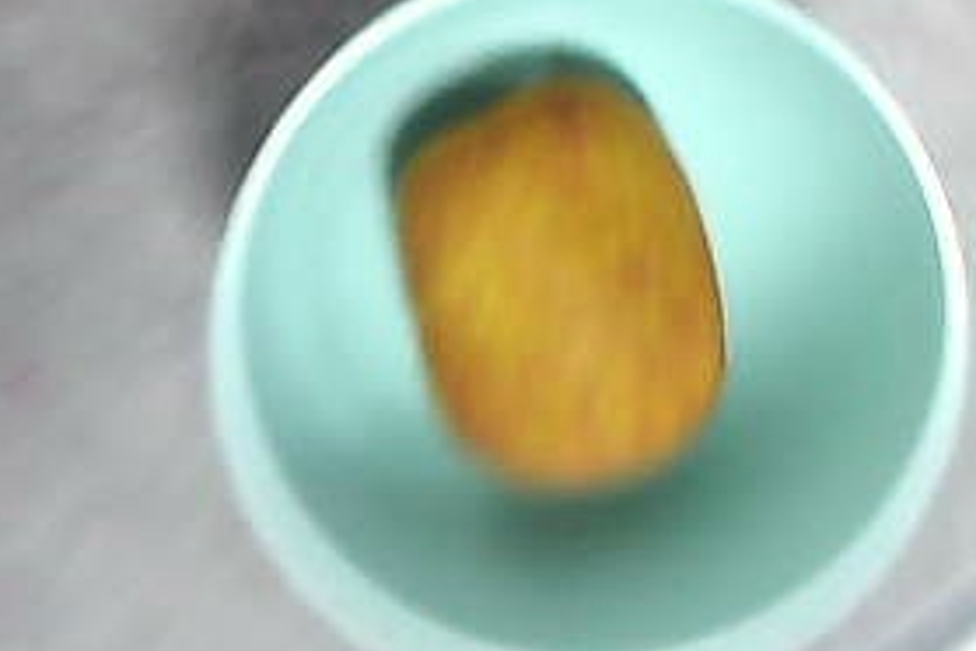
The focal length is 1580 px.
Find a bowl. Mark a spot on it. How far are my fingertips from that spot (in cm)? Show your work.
Where the fingertips would meet: at (570, 485), depth ≈ 12.3 cm
Bowl: at (823, 484), depth ≈ 28.0 cm
Forward = object depth - fingertip depth = 28.0 - 12.3 = 15.7 cm
Right of the fingertips ≈ 4.6 cm
Down from the fingertips ≈ 3.8 cm
Total distance = √(forward² + right² + down²) = √(15.7² + 4.6² + 3.8²) = 16.8 cm
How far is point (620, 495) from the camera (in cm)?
29.9
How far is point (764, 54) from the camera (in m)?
0.273
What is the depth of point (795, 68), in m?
0.272
